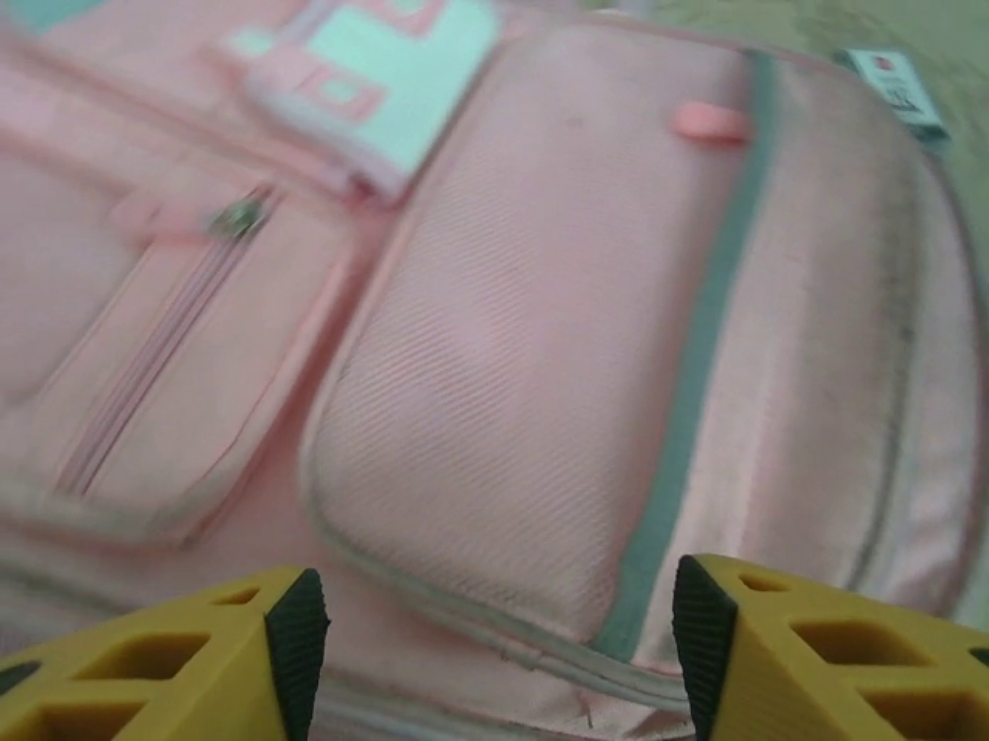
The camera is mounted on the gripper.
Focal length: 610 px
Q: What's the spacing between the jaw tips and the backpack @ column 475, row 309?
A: 10cm
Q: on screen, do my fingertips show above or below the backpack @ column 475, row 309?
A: below
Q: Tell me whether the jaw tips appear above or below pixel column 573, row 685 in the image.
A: above
